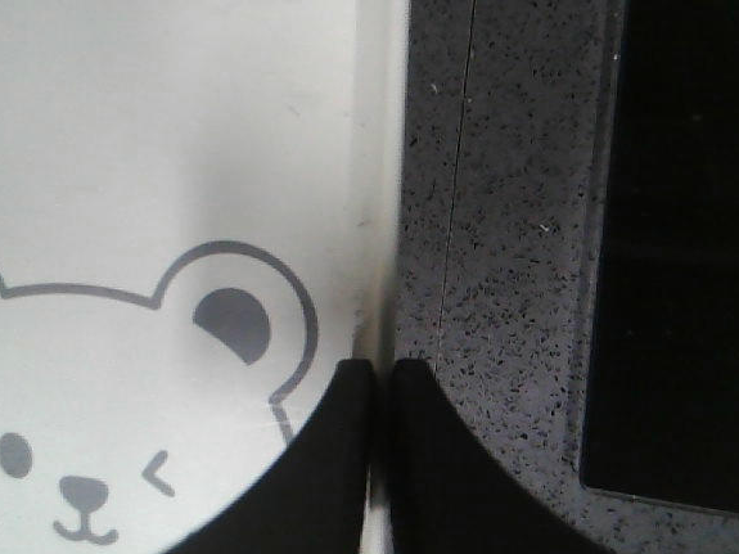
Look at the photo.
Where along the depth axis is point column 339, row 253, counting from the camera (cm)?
Approx. 13.4cm.
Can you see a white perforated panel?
No.
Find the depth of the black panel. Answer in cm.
Approx. 24.5cm.
